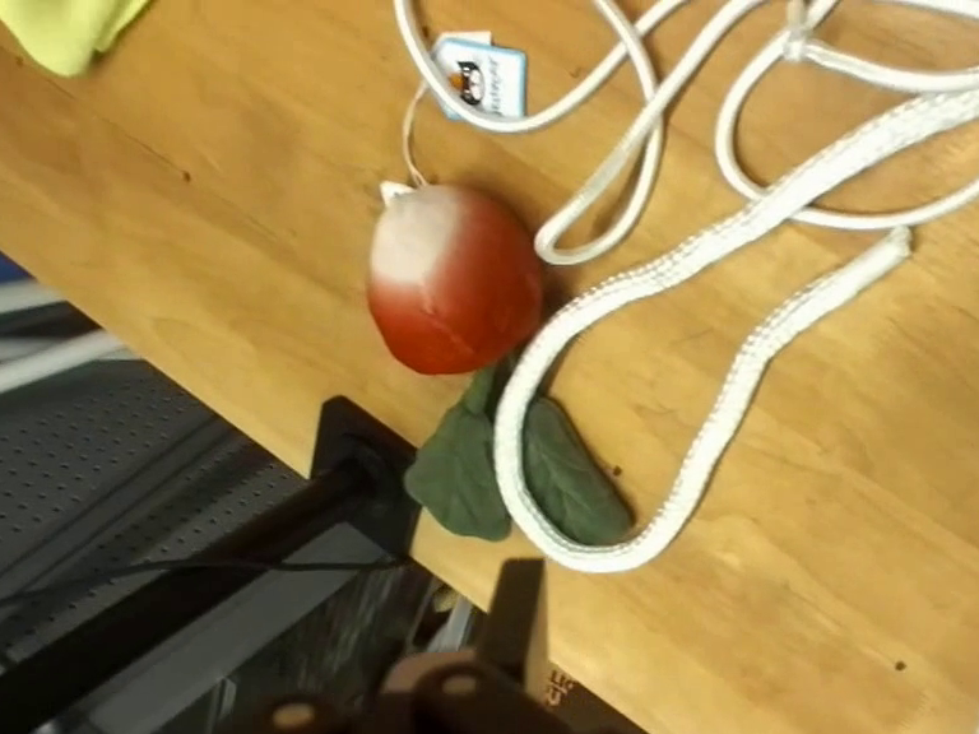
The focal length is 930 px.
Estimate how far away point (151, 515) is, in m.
1.199
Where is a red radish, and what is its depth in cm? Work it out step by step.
Position in the image: (465, 286)
Edges: (439, 375), (474, 188)
Size in pixels = √((474 - 439)² + (375 - 188)²) = 190 px
Actual size ≈ 7.9 cm
Distance = focal length × actual size / size in pixels = 930 × 7.9 / 190 = 38.7 cm
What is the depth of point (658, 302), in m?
0.410
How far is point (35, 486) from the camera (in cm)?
114.0
